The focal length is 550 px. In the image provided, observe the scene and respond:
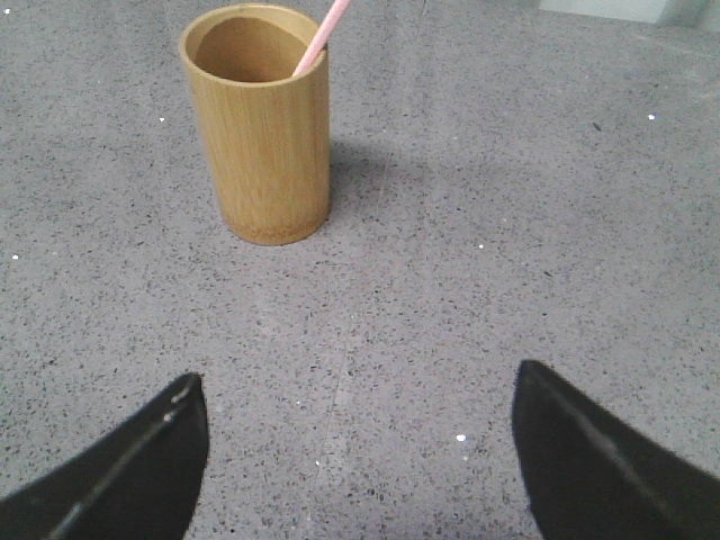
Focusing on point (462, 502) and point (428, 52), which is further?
point (428, 52)

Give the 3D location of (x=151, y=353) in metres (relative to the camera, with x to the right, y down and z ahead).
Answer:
(-0.121, 0.057, 0.328)

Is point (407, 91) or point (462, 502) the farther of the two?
point (407, 91)

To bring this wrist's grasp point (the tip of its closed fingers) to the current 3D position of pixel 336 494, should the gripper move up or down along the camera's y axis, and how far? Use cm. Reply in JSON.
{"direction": "down", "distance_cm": 8.9}

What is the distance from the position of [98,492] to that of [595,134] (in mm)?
483

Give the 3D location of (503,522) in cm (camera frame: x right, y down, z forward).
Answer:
(7.3, 13.3, 27.9)

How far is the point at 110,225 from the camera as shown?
0.387m

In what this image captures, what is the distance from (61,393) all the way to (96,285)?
2.90 inches

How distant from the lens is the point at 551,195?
1.392ft

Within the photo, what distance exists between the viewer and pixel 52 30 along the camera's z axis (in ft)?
1.753

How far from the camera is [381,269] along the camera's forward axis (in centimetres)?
37.4

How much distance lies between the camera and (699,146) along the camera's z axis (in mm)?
466

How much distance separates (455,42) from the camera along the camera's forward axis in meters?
0.554

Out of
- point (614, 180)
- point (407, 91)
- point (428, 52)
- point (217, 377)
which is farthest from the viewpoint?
point (428, 52)

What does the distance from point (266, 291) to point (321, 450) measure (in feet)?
0.356

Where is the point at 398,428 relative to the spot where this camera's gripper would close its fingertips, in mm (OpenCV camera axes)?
(20, 62, 190)

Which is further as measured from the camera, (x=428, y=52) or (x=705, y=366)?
(x=428, y=52)

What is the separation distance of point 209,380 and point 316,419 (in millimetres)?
66

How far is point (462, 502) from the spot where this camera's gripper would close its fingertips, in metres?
0.198

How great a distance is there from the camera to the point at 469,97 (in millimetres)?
498

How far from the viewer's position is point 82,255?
370mm

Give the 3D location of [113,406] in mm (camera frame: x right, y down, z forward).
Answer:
(-134, 82, 307)

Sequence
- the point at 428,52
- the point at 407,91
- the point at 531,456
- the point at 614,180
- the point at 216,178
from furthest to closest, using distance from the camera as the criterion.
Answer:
the point at 428,52, the point at 407,91, the point at 614,180, the point at 216,178, the point at 531,456

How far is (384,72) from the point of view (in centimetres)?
51.6

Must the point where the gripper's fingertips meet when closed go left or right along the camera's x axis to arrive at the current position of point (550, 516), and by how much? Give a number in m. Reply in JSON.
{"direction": "right", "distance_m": 0.031}

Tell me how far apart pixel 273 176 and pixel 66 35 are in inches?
13.52

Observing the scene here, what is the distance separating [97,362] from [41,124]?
23.5 centimetres
